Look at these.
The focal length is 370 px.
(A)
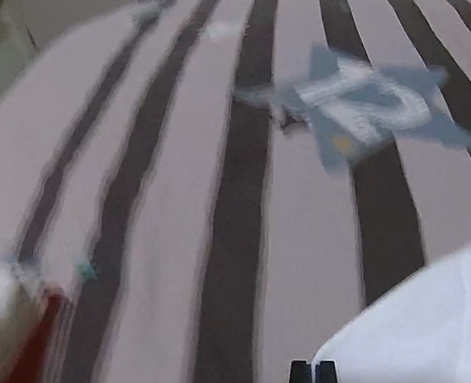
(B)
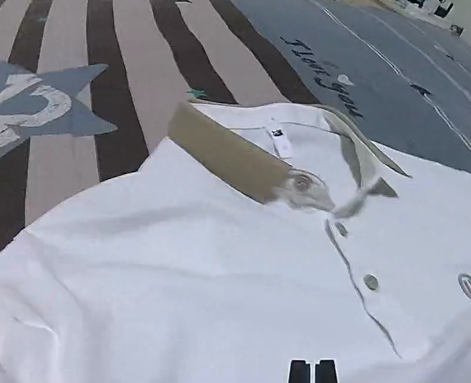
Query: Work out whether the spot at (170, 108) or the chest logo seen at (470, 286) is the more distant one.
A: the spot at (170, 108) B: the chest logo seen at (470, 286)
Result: A: the spot at (170, 108)
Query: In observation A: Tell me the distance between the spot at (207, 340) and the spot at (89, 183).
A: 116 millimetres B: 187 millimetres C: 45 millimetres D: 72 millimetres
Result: B: 187 millimetres
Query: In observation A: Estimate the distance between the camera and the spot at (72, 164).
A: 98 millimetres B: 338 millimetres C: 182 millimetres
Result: B: 338 millimetres
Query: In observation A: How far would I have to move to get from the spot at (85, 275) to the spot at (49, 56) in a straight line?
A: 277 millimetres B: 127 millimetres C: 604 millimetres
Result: C: 604 millimetres
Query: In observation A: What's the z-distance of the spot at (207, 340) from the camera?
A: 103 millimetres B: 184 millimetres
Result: B: 184 millimetres
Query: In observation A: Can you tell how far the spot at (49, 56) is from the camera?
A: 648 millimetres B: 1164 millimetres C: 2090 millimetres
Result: A: 648 millimetres
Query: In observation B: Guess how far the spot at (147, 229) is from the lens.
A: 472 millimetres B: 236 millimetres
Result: B: 236 millimetres
